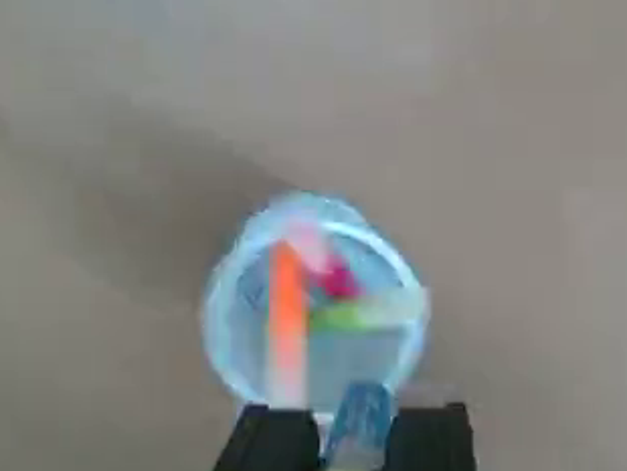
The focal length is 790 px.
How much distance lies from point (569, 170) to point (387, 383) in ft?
0.551

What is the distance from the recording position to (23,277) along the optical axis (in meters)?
0.417

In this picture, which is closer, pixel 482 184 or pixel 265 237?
pixel 265 237

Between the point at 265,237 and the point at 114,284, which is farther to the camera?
the point at 114,284

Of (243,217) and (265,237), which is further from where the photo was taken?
(243,217)

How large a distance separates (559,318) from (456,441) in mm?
324

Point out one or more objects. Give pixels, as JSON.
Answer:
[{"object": "blue pen", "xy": [354, 417]}]

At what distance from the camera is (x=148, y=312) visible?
16.63 inches

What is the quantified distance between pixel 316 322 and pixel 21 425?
0.190 metres

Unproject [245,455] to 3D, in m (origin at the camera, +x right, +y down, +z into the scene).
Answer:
(-0.010, 0.035, 0.128)

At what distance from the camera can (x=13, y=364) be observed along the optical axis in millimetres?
425

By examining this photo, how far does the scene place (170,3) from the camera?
0.392 m

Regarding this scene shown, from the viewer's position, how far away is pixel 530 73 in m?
0.404

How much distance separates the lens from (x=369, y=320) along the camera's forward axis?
327mm

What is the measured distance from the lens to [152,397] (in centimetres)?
43.2

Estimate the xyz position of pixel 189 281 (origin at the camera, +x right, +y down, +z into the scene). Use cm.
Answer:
(-6.4, 2.4, 42.0)

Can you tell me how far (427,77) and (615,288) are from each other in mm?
161

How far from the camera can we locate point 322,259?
0.330m
